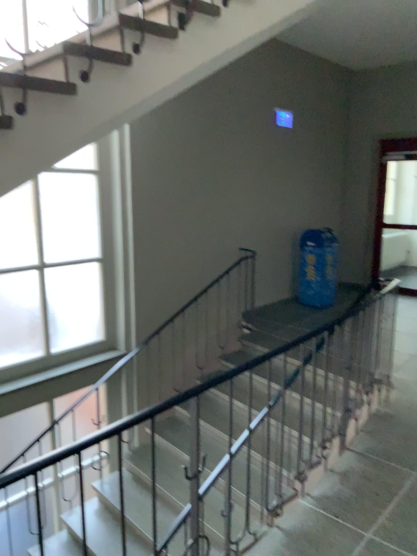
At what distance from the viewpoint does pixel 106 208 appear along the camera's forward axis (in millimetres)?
4566

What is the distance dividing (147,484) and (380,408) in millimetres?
2079

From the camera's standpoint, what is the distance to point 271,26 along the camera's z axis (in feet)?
8.55

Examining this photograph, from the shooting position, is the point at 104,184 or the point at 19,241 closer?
the point at 19,241

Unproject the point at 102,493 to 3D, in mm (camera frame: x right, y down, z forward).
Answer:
(-964, 2020, 4223)

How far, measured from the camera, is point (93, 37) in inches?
80.2

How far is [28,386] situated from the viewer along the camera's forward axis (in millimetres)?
4070

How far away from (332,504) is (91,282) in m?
3.00

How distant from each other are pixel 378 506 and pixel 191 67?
2.52m

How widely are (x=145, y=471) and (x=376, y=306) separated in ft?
8.18

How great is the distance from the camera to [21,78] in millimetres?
1941

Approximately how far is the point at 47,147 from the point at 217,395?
3.32 metres

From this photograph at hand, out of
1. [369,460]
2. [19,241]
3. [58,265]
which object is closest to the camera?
[369,460]

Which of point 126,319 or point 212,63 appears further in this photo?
point 126,319

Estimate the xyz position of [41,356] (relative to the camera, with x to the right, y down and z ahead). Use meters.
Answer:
(-1.53, 0.78, 4.25)

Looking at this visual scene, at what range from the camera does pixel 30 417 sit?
3926 mm

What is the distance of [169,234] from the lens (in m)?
4.90

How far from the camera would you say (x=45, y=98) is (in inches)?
77.5

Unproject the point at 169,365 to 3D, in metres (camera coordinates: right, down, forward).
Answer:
(-0.40, 0.98, 4.89)

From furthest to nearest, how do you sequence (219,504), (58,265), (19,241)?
(58,265) > (19,241) > (219,504)

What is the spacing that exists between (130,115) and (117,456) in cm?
331

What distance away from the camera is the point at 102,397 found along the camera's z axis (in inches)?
181

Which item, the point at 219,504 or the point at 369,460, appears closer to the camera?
the point at 369,460
